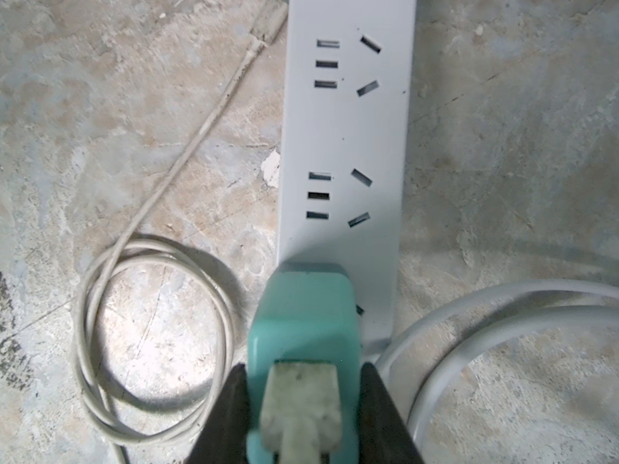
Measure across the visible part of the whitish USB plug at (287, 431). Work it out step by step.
Actual size ~ 1.5 cm
Opposite edges: (259, 431), (341, 431)
Size in pixels = 341 - 259 = 82 px
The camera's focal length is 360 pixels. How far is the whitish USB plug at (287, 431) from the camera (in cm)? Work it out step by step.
Depth = focal length * actual size / size in pixels = 360 * 1.5 / 82 = 6.6 cm
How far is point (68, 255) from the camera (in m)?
0.158
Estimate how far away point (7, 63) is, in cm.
15.6
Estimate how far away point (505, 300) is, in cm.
15.3
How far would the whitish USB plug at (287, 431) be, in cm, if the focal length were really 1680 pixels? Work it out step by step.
Depth = focal length * actual size / size in pixels = 1680 * 1.5 / 82 = 30.7 cm
